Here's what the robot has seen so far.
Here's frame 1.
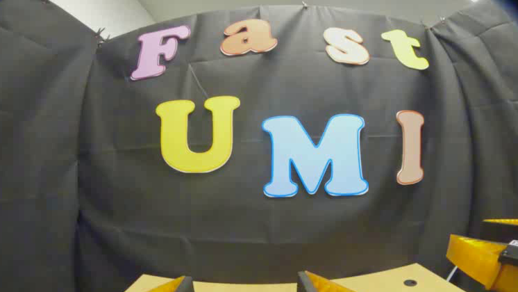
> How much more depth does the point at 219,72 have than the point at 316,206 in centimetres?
14.9 cm
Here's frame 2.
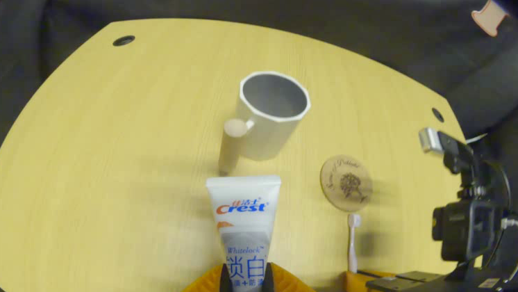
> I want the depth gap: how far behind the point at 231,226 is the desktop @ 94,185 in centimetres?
12.9 cm
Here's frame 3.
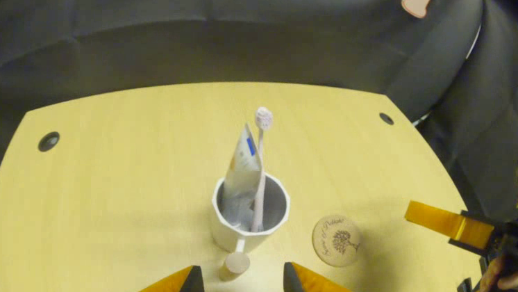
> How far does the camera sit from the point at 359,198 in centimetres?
40.4 cm
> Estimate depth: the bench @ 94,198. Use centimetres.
28.7 cm
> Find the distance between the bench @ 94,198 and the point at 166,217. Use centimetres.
14.1 cm
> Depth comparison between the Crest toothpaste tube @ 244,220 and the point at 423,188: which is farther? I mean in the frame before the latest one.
the point at 423,188
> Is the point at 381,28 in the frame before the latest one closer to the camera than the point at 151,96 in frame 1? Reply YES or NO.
YES
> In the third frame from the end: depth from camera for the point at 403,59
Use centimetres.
90.2 cm
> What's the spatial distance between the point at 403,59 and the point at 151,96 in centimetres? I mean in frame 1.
128.3 cm
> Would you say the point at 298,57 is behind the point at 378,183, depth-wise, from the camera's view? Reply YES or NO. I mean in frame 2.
YES
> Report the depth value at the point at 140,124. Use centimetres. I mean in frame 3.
42.8 cm
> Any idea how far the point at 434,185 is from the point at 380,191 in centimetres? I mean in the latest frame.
24.0 cm
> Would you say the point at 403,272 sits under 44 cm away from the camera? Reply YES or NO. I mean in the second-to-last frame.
YES
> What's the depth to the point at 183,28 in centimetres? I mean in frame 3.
37.3 cm
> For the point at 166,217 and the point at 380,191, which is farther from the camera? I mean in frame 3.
the point at 380,191
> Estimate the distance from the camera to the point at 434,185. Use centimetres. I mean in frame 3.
47.9 cm
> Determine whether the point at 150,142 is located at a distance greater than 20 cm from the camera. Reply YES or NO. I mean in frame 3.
YES
